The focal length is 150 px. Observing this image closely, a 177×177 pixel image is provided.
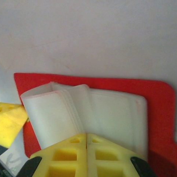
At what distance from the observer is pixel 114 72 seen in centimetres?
7.9

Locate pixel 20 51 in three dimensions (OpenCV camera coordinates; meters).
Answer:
(-0.067, -0.036, 0.138)

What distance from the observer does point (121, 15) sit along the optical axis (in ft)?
0.221

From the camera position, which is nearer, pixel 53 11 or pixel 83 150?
pixel 83 150

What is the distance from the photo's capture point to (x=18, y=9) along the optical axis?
118 millimetres

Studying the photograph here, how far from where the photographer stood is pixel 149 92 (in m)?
0.069

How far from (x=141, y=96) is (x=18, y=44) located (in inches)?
4.83

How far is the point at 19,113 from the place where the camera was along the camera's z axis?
0.159 metres

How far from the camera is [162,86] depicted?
6.5cm

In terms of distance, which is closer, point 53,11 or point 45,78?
point 53,11

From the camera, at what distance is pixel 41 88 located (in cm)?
11.4

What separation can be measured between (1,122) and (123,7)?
0.160 meters

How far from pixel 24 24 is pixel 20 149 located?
0.206 m

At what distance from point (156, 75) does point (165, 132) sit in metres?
0.028

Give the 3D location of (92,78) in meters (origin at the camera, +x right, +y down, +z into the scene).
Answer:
(0.002, -0.006, 0.089)

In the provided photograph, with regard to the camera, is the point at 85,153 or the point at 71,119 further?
the point at 71,119

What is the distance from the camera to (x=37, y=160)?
0.061 metres

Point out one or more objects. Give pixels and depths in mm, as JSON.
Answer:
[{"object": "sleeves", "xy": [114, 110], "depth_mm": 83}]
